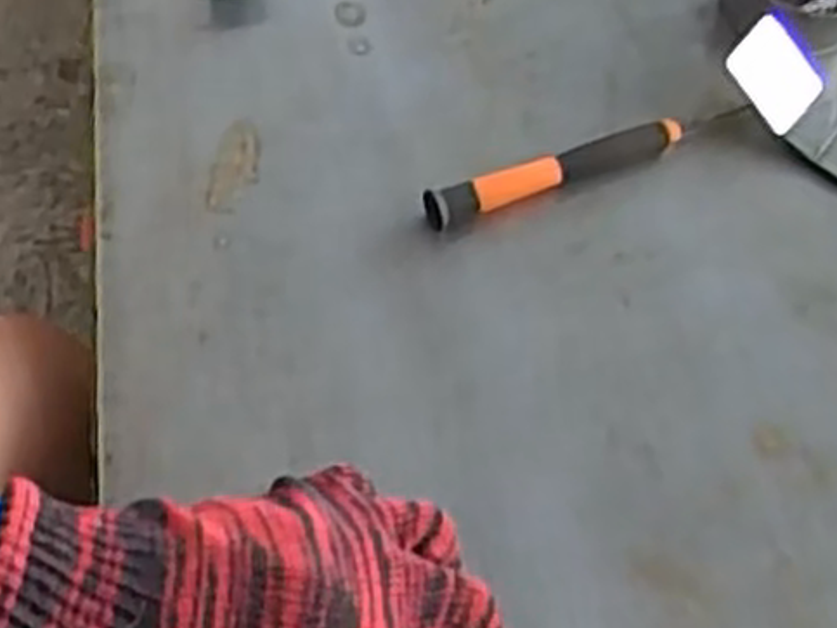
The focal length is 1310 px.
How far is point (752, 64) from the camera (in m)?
0.448
